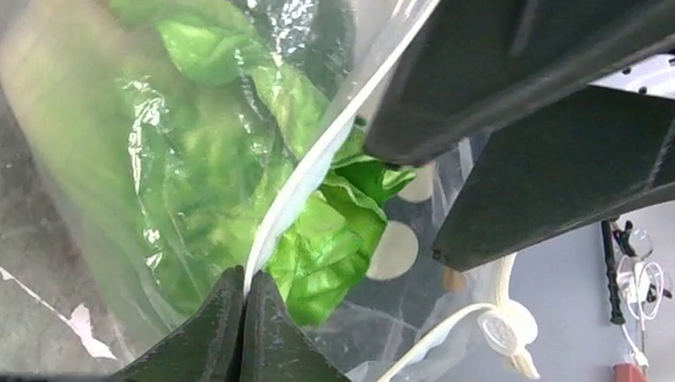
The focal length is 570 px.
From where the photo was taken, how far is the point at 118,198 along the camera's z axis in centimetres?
15.9

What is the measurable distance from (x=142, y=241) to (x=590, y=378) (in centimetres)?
69.4

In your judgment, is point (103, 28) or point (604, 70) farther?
point (103, 28)

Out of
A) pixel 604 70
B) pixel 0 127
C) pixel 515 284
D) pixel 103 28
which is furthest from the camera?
pixel 515 284

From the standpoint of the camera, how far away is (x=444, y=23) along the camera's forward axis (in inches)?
5.25

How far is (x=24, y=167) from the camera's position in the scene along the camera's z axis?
275mm

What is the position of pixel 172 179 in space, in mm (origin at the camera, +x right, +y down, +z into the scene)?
(-45, -3, 151)

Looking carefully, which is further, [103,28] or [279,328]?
[103,28]

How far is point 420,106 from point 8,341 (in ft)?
0.730

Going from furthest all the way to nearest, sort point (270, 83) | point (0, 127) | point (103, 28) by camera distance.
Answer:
point (0, 127) > point (103, 28) > point (270, 83)

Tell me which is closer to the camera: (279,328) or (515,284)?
(279,328)

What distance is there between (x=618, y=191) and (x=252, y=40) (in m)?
0.118

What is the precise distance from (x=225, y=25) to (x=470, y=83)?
0.067 metres

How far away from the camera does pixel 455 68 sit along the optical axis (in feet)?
0.419

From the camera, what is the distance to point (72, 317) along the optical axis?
10.58 inches

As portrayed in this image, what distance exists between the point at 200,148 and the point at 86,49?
0.181ft

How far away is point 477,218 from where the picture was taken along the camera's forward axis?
7.52 inches

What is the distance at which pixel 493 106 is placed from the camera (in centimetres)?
12.2

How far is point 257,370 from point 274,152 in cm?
7.1

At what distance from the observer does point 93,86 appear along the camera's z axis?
0.165m

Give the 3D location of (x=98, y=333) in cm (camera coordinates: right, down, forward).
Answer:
(-12.2, 7.3, 27.6)

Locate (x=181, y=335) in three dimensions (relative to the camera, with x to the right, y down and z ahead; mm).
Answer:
(-27, 25, 94)

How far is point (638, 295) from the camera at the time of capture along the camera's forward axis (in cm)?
87.2
